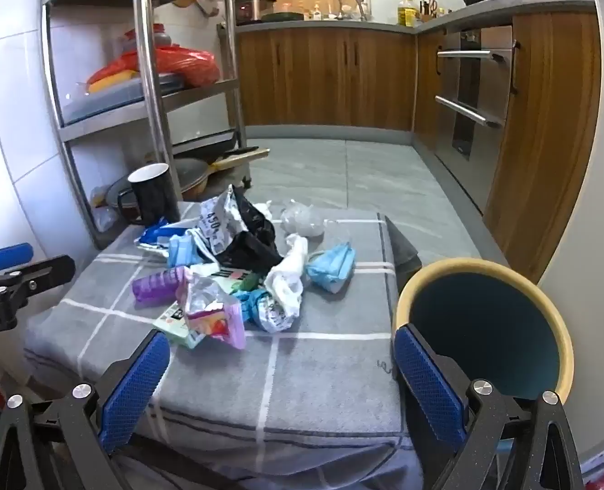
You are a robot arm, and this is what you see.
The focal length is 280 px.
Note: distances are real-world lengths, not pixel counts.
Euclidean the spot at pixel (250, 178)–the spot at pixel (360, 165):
0.569 m
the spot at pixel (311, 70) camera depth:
1.476 m
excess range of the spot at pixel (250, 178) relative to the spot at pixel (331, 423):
0.938 m
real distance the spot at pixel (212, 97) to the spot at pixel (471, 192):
1.425 m
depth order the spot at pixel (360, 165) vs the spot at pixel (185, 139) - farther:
the spot at pixel (360, 165)
